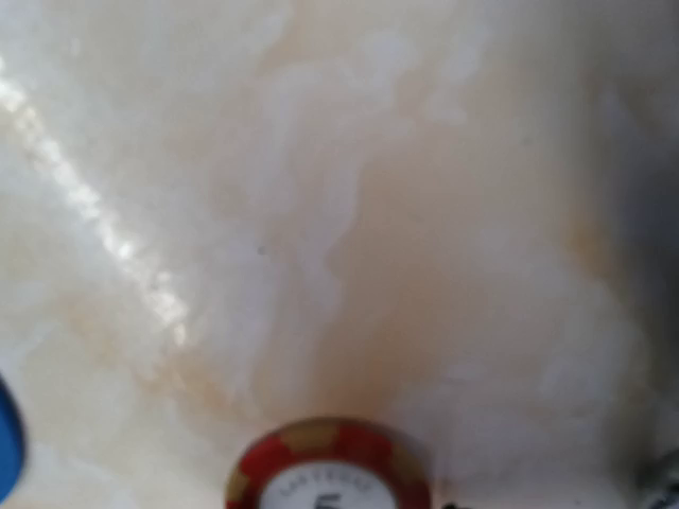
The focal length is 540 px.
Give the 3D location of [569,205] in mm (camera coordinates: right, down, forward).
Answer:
(38, -8, 83)

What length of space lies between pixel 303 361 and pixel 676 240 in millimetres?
68

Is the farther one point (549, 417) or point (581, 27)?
point (549, 417)

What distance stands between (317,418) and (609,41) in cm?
7.9

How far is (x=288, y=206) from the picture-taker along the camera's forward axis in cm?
8.2

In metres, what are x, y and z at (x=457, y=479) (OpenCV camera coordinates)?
(0.024, 0.044, 0.100)

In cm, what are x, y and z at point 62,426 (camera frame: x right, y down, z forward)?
(-5.2, 3.3, 9.5)

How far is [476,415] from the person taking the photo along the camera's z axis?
3.74 inches

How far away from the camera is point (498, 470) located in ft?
0.326

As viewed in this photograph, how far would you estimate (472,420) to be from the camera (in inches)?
3.76

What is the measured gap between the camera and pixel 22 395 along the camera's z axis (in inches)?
3.64

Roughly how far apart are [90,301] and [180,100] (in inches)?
1.47

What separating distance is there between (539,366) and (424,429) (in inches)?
0.93

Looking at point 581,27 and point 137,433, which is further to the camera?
point 137,433

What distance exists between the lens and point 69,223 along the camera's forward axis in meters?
0.082

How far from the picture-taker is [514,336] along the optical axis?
0.090 metres

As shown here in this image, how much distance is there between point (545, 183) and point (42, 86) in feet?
0.261

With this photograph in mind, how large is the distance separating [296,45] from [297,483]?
0.073 meters

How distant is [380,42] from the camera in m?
0.074

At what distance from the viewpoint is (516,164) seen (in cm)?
8.0
